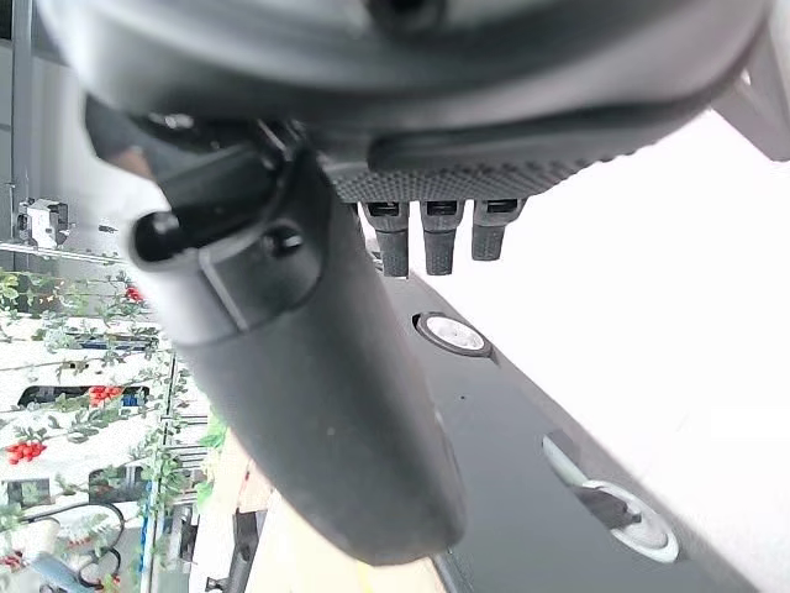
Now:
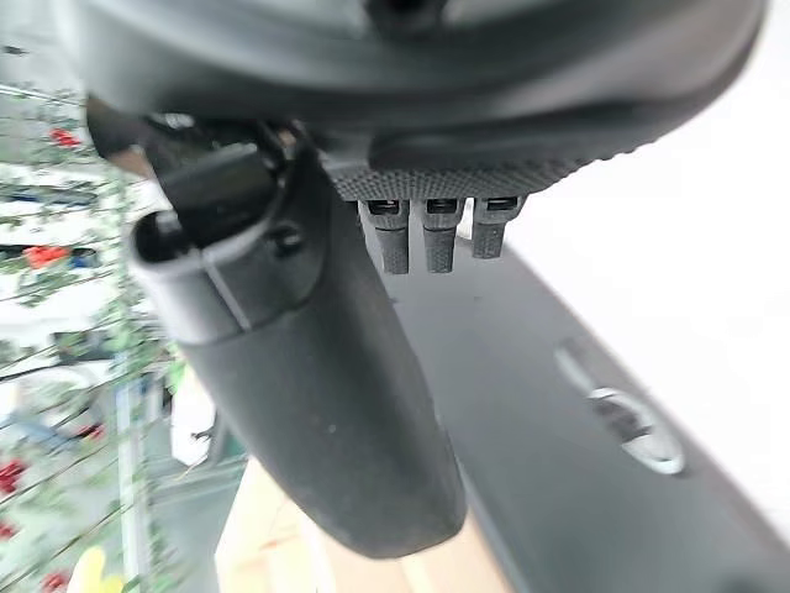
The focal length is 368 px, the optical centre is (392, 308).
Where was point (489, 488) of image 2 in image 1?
[465, 559]
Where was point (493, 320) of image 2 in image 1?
[480, 417]
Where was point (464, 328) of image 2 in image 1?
[452, 422]
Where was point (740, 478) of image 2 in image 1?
[745, 565]
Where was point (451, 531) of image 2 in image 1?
on the gripper
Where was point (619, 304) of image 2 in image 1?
[597, 398]
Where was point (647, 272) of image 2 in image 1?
[613, 367]
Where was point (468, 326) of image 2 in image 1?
[455, 421]
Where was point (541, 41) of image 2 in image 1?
on the gripper
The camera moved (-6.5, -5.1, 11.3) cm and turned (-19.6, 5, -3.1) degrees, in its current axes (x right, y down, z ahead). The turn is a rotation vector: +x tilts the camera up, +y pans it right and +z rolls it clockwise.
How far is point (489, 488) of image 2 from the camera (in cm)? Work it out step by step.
Same point in image 1: (465, 559)
Lens distortion: small
Corrected for the turn = (465, 559) rotated by (19.6, -5, 3.1) degrees = (415, 405)
Shift in y = 405 - 488 = -83 px
Pixels from centre = 405 - 308 = 97 px
Depth = (focal length · move down - pixels from centre · move ahead) / shift = (368 · (-5.1) - 97 · 11.3) / (-83) = (-1876.8 - 1096.1) / (-83) = -2972.9 / (-83) = 35.8 cm
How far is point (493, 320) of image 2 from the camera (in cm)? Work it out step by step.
Same point in image 1: (480, 417)
Lens distortion: small
Corrected for the turn = (480, 417) rotated by (19.6, -5, 3.1) degrees = (441, 291)
Shift in x = 441 - 493 = -52 px
Pixels from centre = 441 - 392 = 49 px
Depth = (focal length · move right - pixels from centre · move ahead) / shift = (368 · (-6.5) - 49 · 11.3) / (-52) = (-2392 - 553.7) / (-52) = -2945.7 / (-52) = 56.6 cm
